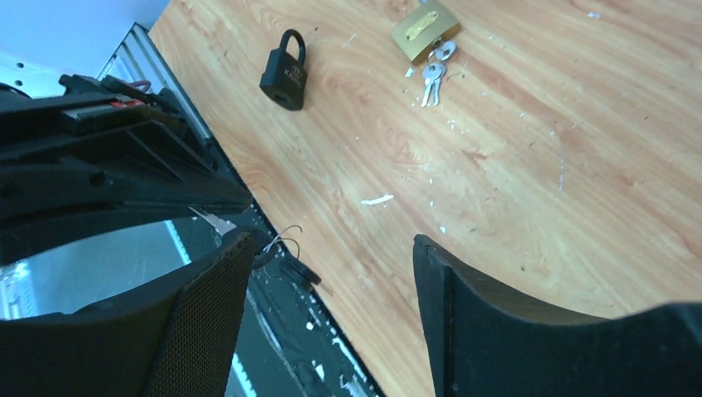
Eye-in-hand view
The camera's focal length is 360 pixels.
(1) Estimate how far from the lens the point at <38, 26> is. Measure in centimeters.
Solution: 58.6 cm
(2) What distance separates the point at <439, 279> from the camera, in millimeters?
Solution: 103 mm
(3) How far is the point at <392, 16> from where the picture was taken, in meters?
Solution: 0.391 m
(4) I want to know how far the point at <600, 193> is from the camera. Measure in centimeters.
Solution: 26.8 cm
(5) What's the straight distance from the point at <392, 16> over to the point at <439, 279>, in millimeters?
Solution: 365 mm
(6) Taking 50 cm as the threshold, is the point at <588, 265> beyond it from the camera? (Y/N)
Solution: N
